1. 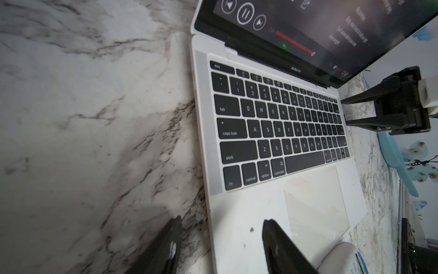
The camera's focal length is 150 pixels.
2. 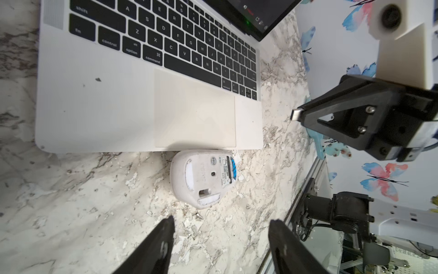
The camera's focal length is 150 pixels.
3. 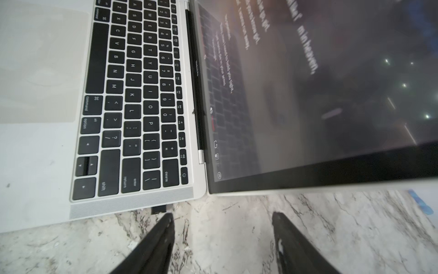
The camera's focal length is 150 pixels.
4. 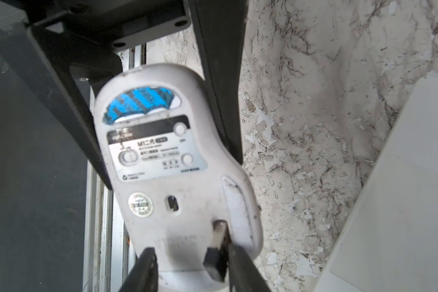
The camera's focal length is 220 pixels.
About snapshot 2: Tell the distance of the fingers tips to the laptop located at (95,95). 15.2cm
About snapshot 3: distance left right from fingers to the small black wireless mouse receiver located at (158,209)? 6.3cm left
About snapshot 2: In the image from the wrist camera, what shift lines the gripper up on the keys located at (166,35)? 6.8cm left; 11.0cm up
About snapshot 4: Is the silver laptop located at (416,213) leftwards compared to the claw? no
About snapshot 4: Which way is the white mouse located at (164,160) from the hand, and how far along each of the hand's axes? 1.0cm left; 3.9cm up; 1.6cm forward
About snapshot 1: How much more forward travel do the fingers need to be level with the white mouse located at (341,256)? 3.4cm
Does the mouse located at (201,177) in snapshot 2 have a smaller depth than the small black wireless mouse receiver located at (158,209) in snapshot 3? no
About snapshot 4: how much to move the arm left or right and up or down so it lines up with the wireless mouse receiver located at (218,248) 1.1cm right; 1.5cm up
